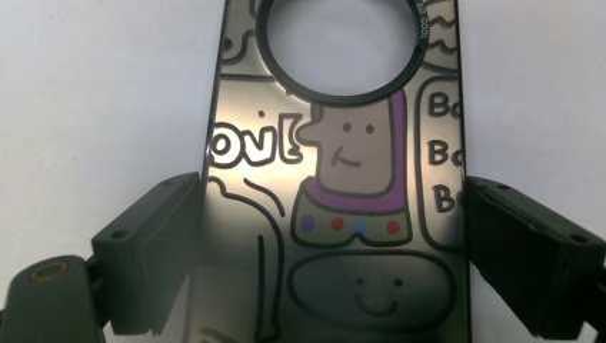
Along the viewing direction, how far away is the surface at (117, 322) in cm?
About 6.3 centimeters.
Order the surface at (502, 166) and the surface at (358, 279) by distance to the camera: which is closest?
The surface at (358, 279) is in front.
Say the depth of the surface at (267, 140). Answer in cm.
Somewhere near 8.3 centimeters.
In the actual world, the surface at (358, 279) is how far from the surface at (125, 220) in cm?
Around 5.5 centimeters, point to point.
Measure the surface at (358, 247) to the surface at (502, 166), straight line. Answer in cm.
Estimated: 6.5 centimeters.
